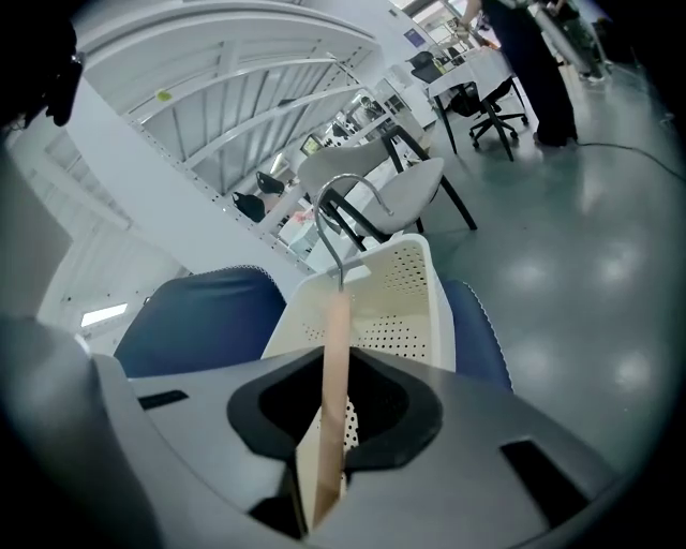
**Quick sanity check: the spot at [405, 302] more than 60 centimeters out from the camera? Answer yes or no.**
No.

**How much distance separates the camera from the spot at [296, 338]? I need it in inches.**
10.8 inches.

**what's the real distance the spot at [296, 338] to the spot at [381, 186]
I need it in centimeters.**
117.2 centimeters.

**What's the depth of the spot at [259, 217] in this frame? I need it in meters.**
1.144 meters.

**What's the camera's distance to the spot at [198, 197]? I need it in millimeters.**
399 millimeters.

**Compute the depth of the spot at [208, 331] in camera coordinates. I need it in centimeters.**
26.6 centimeters.

